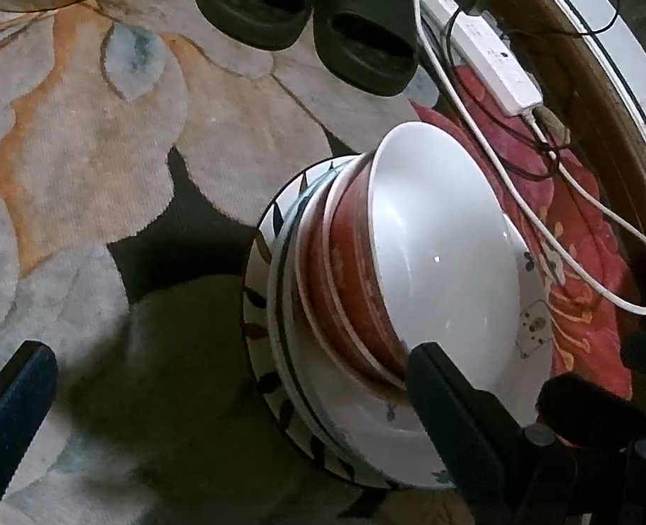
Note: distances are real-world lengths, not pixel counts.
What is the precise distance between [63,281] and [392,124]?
0.27 meters

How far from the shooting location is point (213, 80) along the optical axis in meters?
0.27

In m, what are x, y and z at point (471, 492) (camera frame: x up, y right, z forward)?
(-0.048, 0.033, 0.079)

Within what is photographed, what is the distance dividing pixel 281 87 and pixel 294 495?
10.52 inches

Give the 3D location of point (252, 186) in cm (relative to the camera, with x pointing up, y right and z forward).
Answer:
(4.6, -4.2, 25.8)

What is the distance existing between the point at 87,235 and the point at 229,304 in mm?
84

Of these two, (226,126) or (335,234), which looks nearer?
(335,234)

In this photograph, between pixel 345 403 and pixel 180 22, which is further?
pixel 180 22

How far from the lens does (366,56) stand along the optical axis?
320 millimetres

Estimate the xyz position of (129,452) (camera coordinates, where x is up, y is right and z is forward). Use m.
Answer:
(-0.093, -0.088, 0.179)

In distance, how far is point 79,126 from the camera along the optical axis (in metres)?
0.21

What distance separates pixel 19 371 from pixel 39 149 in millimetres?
172

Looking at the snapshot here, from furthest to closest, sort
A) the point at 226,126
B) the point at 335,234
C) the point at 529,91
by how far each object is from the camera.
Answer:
the point at 529,91
the point at 226,126
the point at 335,234

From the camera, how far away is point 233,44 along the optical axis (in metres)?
0.29

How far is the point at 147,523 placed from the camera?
172mm

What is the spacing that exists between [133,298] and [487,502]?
0.19 meters

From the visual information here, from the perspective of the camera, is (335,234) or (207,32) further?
(207,32)

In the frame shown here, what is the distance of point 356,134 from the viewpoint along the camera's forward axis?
12.41 inches

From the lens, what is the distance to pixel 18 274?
0.18m

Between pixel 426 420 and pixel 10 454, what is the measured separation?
0.326ft

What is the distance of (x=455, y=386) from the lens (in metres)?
0.10

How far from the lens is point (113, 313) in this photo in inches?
7.74

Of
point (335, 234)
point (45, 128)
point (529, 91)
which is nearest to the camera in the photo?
point (335, 234)
